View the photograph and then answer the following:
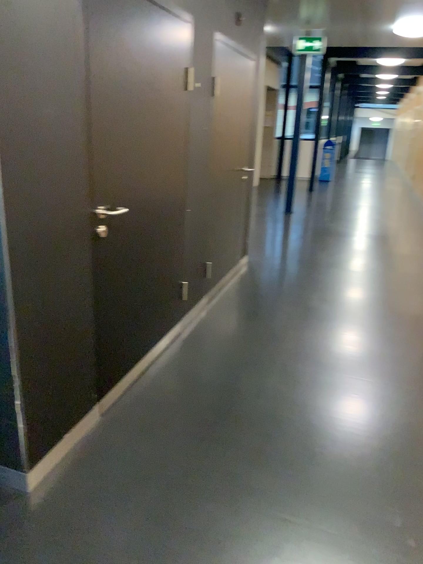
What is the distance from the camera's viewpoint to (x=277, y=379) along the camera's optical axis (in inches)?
108

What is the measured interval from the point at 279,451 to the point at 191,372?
82 cm

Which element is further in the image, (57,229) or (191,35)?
(191,35)

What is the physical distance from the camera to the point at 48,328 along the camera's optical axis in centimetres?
180

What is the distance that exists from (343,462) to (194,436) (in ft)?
2.25

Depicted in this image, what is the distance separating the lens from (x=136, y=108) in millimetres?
2236

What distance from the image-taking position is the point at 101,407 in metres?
2.32

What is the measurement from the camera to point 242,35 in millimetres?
3779

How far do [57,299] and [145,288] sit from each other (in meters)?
0.83

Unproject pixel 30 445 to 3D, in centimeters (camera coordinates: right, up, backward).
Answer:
(-69, -65, -180)

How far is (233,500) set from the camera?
6.03ft

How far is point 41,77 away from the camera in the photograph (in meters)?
1.57

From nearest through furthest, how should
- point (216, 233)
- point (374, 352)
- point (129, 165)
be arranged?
point (129, 165)
point (374, 352)
point (216, 233)

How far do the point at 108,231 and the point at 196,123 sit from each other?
1.20 m

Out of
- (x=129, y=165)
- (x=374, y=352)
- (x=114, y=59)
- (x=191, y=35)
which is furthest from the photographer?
(x=374, y=352)

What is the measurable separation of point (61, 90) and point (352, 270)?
147 inches

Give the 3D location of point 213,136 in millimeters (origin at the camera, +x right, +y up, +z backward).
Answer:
(23, 1027, -3449)

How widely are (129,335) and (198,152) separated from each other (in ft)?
4.33

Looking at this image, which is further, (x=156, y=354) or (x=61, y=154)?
(x=156, y=354)

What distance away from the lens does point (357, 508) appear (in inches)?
71.8

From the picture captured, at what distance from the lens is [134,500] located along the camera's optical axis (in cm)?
181

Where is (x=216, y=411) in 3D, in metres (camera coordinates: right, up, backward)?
(0.03, -0.70, -2.41)

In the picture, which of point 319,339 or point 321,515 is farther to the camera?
point 319,339
